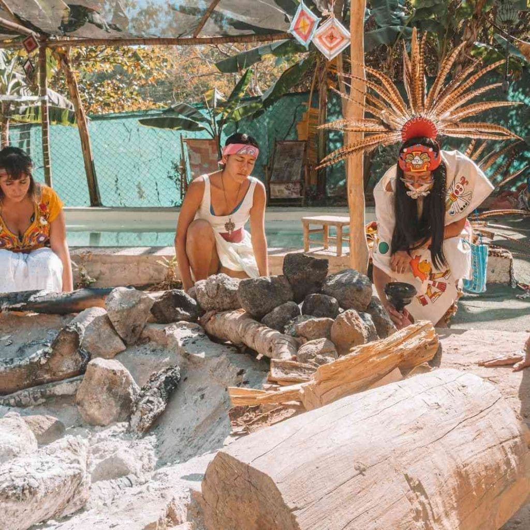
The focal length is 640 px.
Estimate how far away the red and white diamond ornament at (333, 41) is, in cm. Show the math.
Edges: (318, 50), (344, 26)
Physical span ≈ 26.8 cm
Span in pixels = √((344 - 318)² + (50 - 26)²) = 35 px
Depth = focal length · physical span / span in pixels = 640 · 26.8 / 35 = 490.1 cm
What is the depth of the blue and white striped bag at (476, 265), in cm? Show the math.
Edges: (477, 243), (474, 294)
Physical span ≈ 37.2 cm
Span in pixels = √((477 - 474)² + (294 - 243)²) = 51 px
Depth = focal length · physical span / span in pixels = 640 · 37.2 / 51 = 466.8 cm
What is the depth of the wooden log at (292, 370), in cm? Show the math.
Edges: (269, 368), (315, 371)
Physical span ≈ 20.1 cm
Span in pixels = √((315 - 269)² + (371 - 368)²) = 46 px
Depth = focal length · physical span / span in pixels = 640 · 20.1 / 46 = 279.7 cm
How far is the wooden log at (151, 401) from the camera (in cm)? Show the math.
Edges: (171, 365), (133, 435)
Physical span ≈ 40.7 cm
Span in pixels = √((171 - 133)² + (435 - 365)²) = 80 px
Depth = focal length · physical span / span in pixels = 640 · 40.7 / 80 = 325.6 cm
